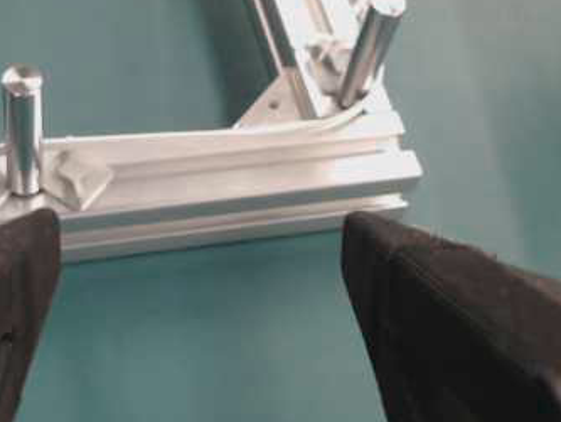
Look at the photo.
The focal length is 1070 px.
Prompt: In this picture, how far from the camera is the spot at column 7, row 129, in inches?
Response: approx. 12.9 in

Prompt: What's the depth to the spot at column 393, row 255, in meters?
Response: approx. 0.140 m

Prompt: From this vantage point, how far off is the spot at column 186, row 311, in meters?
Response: approx. 0.370 m

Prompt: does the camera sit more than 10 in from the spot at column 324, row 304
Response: yes

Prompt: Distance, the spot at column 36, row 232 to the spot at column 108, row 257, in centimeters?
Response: approx. 23.1 cm

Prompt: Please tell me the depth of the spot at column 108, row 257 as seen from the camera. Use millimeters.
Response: approx. 375 mm

